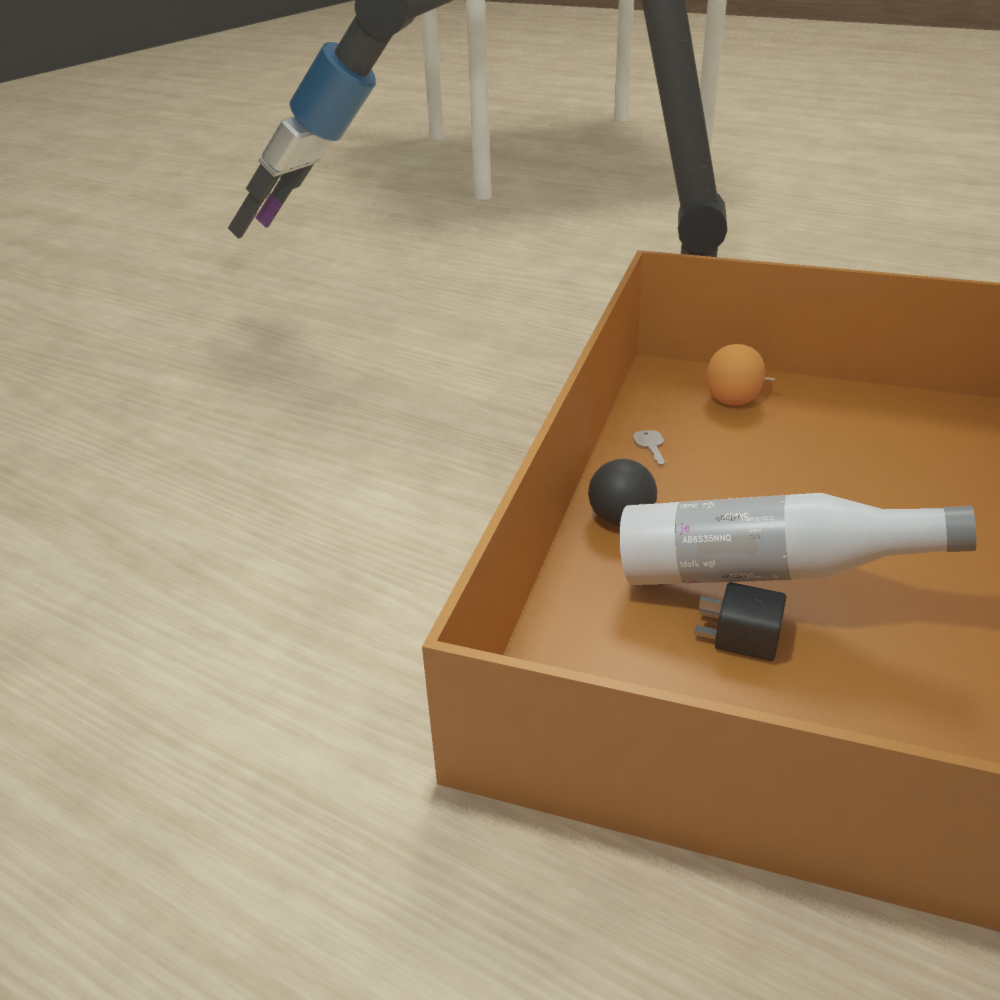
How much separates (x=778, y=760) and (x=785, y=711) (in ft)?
0.491

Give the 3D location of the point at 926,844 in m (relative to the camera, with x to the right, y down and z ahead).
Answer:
(0.216, 0.174, 0.462)

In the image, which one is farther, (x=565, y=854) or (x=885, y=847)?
(x=565, y=854)

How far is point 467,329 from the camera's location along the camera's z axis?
1087 mm

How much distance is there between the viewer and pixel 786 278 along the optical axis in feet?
3.006

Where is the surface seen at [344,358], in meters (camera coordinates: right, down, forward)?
(-0.176, -0.160, 1.035)

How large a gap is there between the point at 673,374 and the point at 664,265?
11.4cm

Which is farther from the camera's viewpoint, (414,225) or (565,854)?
(414,225)

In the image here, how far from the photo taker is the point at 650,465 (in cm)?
83.9

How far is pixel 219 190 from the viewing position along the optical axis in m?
1.547

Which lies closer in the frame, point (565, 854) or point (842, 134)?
point (565, 854)

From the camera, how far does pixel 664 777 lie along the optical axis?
496mm

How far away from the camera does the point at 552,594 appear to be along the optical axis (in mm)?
701

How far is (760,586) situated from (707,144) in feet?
1.616

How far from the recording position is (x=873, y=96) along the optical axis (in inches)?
76.65

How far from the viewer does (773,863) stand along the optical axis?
50.9 cm

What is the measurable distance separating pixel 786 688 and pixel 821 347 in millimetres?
456

